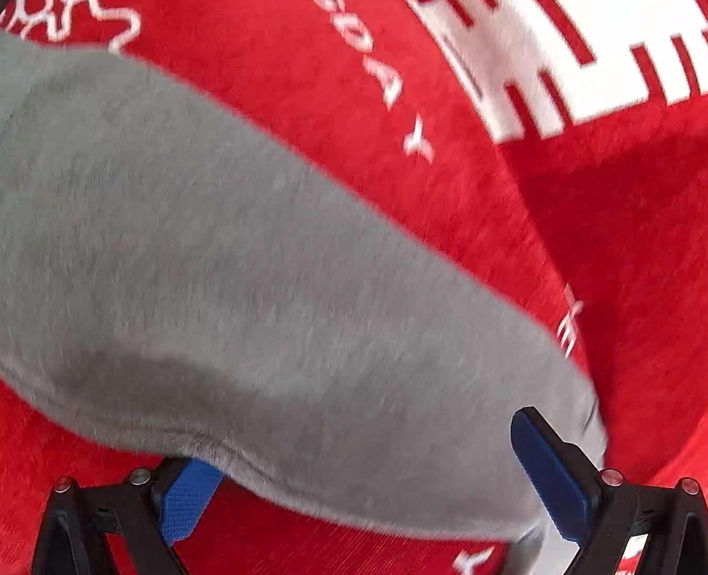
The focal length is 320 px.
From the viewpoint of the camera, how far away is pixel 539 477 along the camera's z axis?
73 mm

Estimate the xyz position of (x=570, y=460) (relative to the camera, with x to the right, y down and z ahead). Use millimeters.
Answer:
(59, 46, 64)

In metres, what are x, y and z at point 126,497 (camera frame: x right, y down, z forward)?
(-0.057, 0.049, 0.051)

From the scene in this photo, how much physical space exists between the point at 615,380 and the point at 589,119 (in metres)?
0.284

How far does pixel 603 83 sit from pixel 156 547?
1.284ft

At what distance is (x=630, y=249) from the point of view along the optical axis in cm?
22.0

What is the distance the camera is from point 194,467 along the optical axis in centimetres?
7.5

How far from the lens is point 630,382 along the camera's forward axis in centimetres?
25.1

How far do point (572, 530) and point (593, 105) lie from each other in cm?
32.4

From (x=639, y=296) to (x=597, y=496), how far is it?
0.959ft

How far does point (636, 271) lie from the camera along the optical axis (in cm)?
22.1

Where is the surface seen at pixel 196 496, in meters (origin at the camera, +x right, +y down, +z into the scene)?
(-0.048, 0.060, 0.072)

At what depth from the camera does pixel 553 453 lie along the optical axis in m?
0.069

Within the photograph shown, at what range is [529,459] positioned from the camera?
8.2 cm

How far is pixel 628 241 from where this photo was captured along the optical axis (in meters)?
0.220

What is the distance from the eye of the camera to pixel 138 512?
0.047 meters
